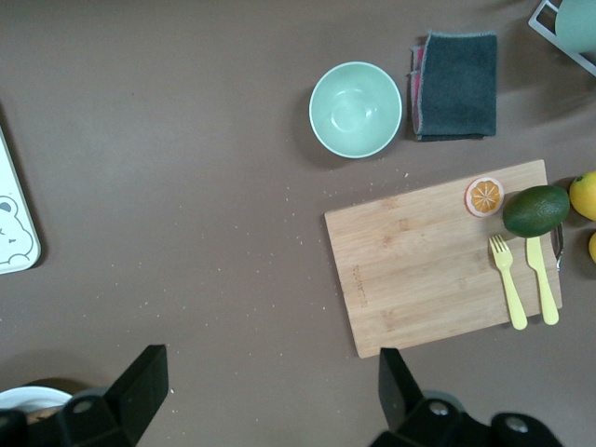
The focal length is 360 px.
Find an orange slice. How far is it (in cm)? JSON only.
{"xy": [483, 196], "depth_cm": 52.1}
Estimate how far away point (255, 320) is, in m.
0.564
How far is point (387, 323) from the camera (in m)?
0.554
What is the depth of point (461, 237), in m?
0.534
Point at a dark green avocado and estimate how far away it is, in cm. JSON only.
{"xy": [535, 209], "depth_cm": 47.0}
